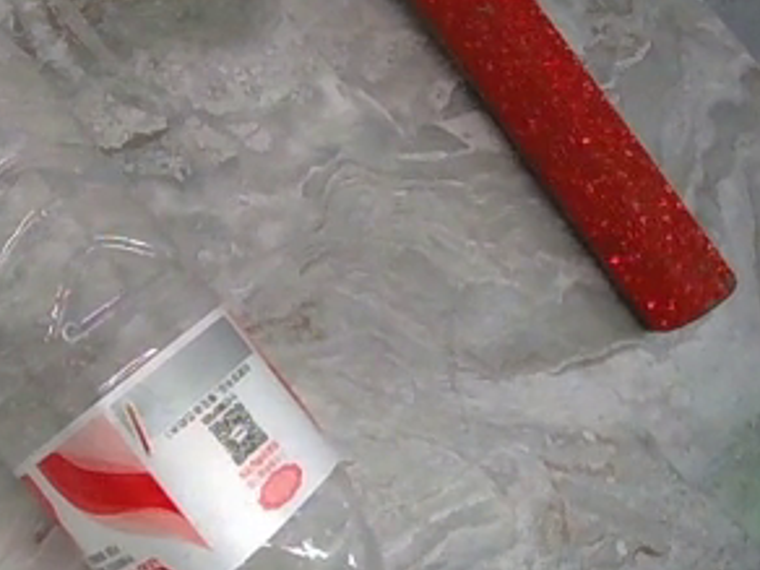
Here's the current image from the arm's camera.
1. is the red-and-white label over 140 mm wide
no
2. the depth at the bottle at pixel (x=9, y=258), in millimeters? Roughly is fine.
234 mm
